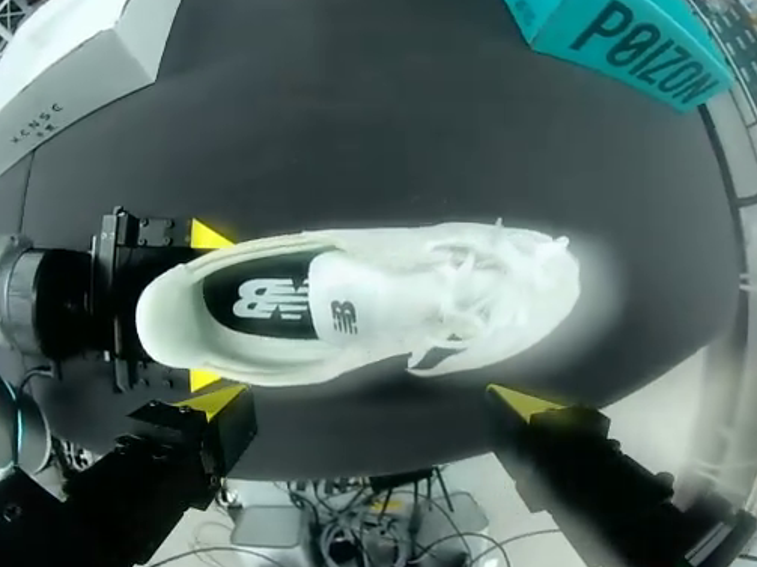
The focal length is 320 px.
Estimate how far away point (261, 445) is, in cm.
23.0
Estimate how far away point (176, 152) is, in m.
0.238
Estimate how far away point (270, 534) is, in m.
0.670
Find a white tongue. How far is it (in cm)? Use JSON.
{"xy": [364, 303], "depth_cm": 15.9}
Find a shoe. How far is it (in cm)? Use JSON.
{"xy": [321, 321], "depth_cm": 15.9}
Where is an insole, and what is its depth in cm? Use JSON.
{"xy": [258, 295], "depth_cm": 18.8}
